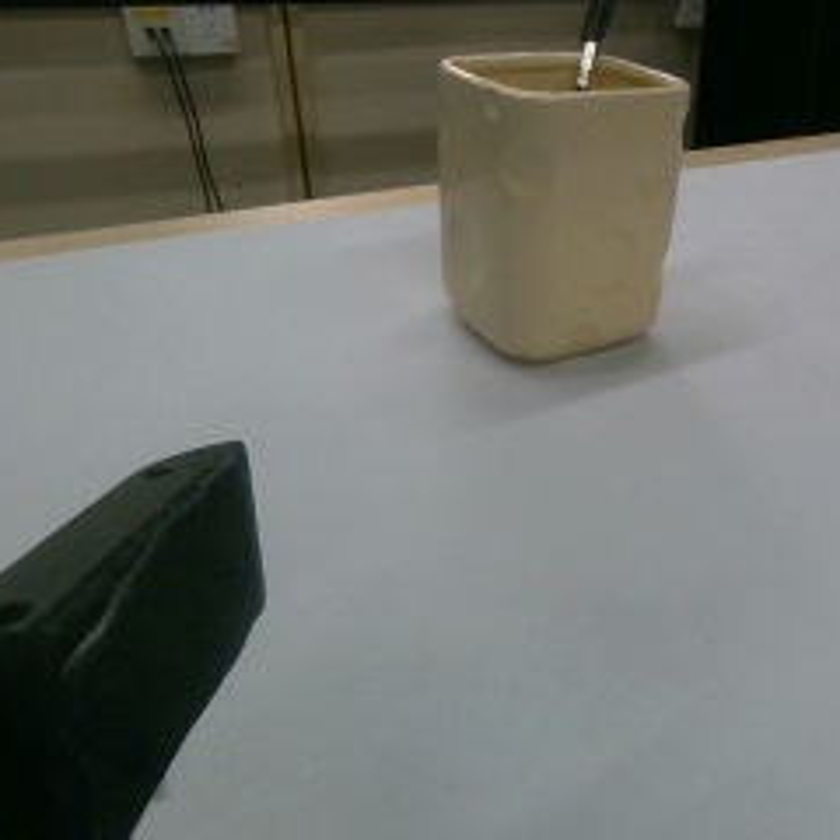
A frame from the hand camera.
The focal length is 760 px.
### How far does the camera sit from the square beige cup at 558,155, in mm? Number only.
266

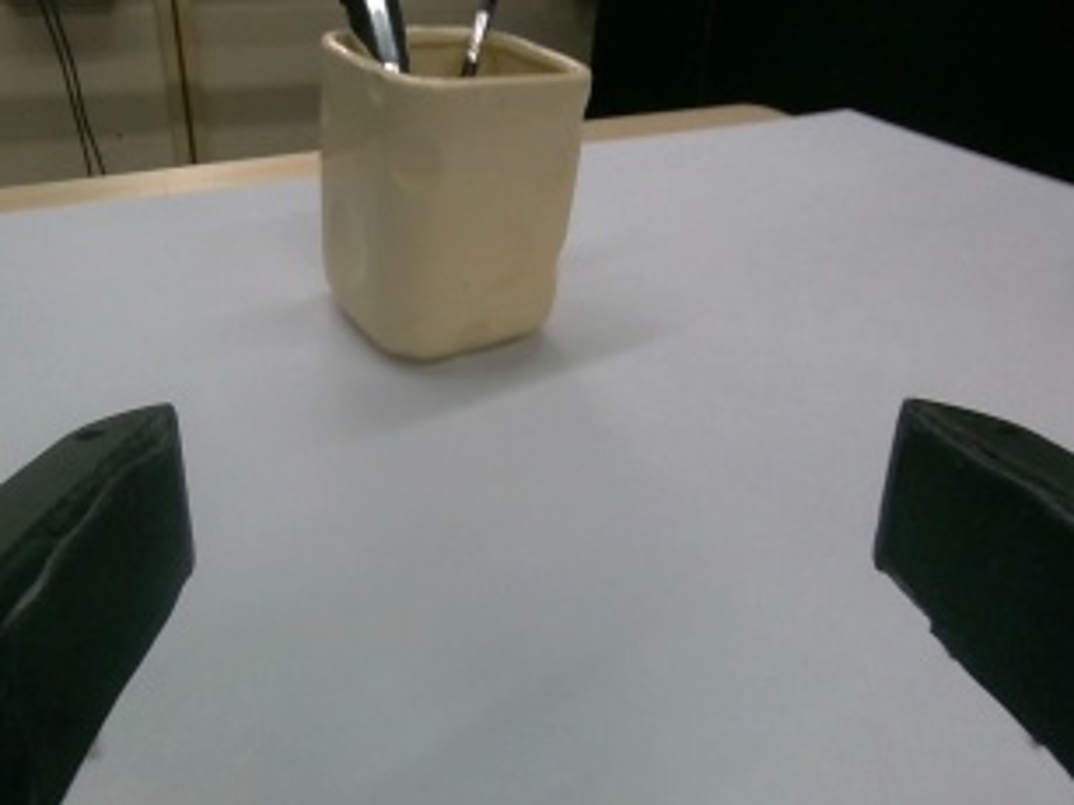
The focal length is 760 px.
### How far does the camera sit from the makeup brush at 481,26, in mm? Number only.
304

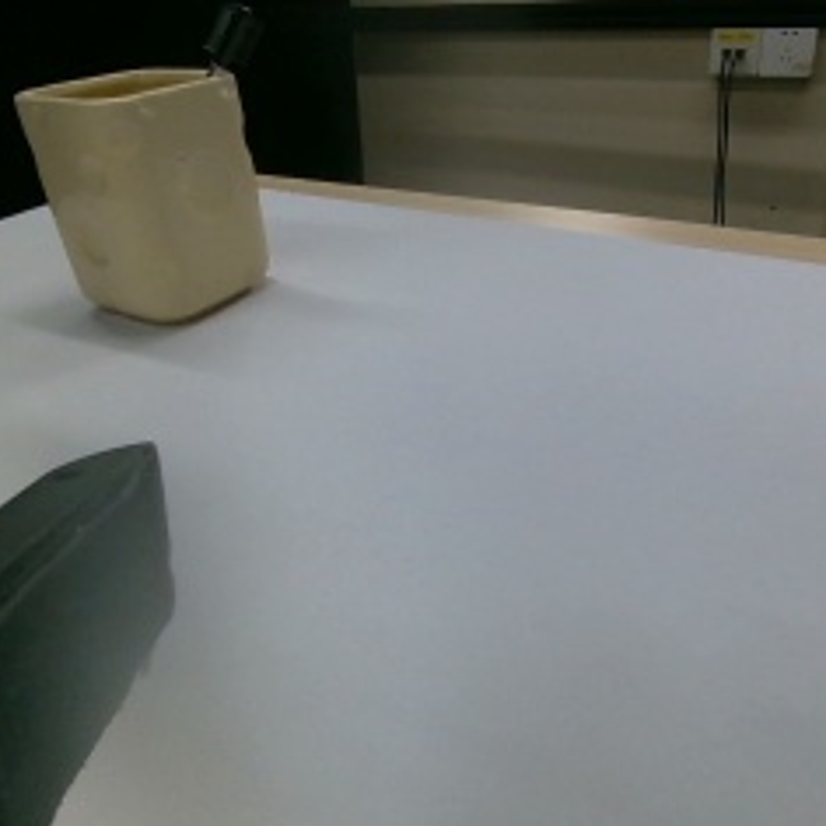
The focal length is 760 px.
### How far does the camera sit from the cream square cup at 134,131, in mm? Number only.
330

